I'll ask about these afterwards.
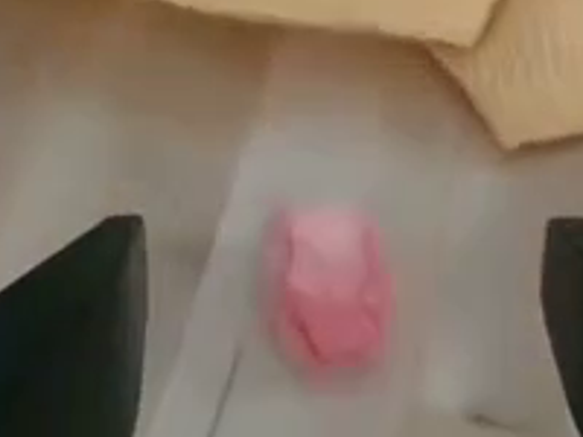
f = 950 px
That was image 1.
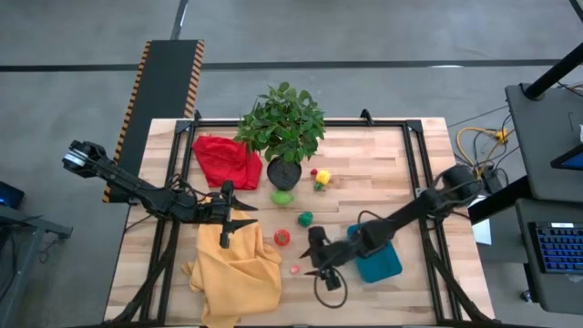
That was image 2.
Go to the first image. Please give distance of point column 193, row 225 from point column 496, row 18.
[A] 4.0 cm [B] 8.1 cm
[B] 8.1 cm
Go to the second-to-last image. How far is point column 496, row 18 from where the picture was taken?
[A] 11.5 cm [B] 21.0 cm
[B] 21.0 cm
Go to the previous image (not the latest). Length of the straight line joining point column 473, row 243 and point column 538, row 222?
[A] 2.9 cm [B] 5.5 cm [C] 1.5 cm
[C] 1.5 cm
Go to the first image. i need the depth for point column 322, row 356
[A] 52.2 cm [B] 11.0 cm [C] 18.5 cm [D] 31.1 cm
[C] 18.5 cm
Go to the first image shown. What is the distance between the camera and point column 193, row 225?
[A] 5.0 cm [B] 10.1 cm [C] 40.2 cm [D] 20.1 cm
[D] 20.1 cm
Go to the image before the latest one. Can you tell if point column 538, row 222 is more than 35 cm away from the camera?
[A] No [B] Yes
[A] No
